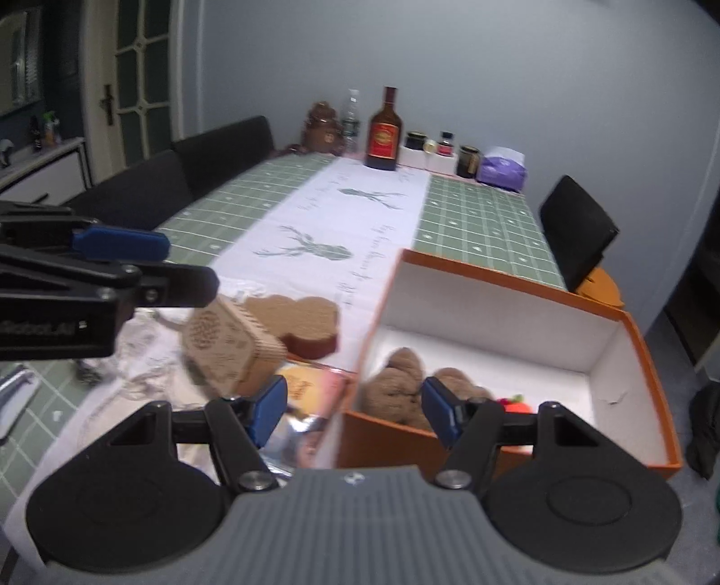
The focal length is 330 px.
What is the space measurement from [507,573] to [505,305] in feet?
1.18

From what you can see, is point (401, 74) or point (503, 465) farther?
point (401, 74)

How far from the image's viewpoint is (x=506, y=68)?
2.571 feet

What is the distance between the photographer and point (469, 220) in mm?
727

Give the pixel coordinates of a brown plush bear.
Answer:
[400,391]

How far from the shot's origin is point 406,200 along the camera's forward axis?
30.10 inches

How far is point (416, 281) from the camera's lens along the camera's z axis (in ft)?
1.23

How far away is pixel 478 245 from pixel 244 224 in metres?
0.46

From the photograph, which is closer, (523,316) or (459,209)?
(523,316)

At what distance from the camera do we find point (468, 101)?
35.03 inches

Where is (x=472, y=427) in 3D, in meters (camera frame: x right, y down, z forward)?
(0.029, 0.031, 0.078)

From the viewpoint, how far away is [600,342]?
0.34 meters

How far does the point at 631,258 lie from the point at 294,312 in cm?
133.9

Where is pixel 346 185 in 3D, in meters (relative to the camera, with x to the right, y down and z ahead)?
(-0.024, -0.294, 0.813)

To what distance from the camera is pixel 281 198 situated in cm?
71.9

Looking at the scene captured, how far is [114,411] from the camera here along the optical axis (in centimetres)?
28.4

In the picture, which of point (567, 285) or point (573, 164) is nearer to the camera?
point (567, 285)

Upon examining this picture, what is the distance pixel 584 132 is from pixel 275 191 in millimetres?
995
